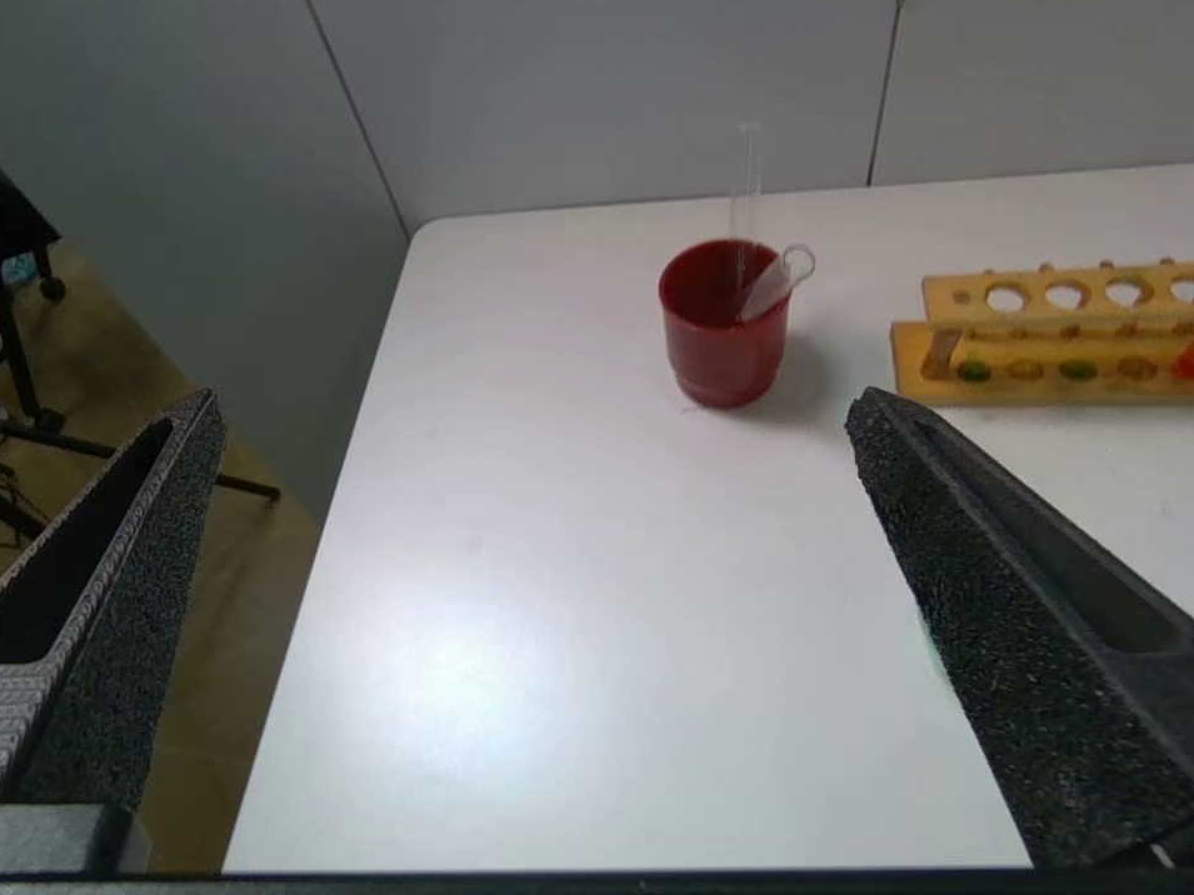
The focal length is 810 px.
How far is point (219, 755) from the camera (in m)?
1.384
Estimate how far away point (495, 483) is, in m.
0.580
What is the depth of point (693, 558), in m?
0.511
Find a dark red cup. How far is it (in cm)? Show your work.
Position in the image: (727, 353)
Edges: (716, 240), (739, 406)
Apparent span = √((739 − 716)² + (406 − 240)²) = 168 px
Physical span ≈ 11.2 cm
Distance from the camera = focal length × physical span / apparent span = 810 × 11.2 / 168 = 54.0 cm
